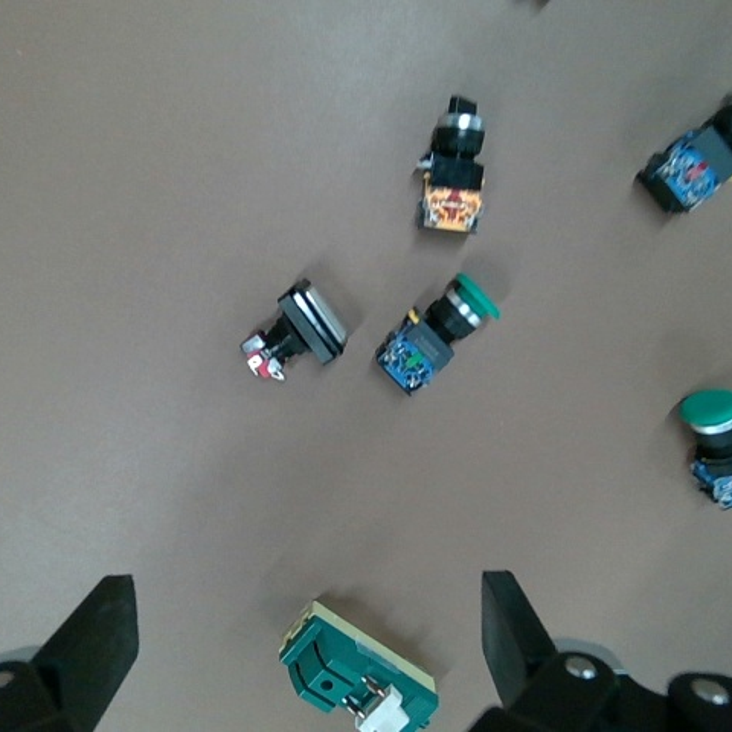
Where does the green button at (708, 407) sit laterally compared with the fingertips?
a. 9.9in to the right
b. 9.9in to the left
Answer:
a.
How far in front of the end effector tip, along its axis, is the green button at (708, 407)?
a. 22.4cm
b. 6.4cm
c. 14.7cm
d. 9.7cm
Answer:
a.
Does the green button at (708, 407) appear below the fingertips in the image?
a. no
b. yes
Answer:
a.
